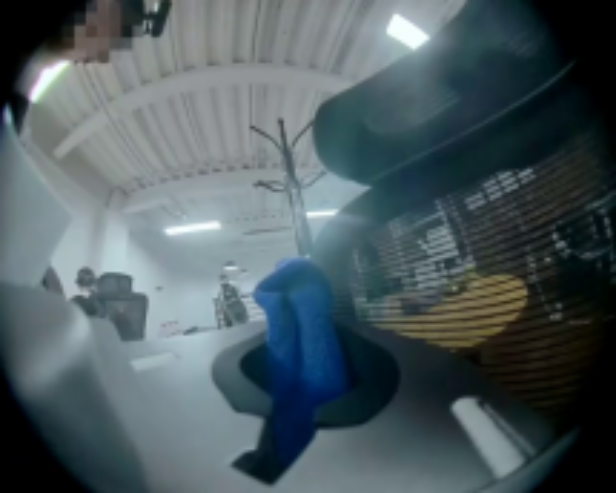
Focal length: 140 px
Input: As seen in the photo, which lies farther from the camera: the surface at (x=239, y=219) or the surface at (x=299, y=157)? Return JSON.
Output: {"value": "surface at (x=239, y=219)"}
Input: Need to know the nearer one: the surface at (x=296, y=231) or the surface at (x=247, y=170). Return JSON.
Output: {"value": "surface at (x=296, y=231)"}
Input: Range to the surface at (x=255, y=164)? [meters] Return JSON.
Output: {"value_m": 2.15}
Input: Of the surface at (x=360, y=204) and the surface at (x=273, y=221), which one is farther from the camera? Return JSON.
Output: {"value": "surface at (x=273, y=221)"}
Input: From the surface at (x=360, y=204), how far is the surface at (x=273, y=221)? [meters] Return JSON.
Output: {"value_m": 4.32}
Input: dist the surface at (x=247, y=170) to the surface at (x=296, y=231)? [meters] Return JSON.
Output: {"value_m": 2.31}
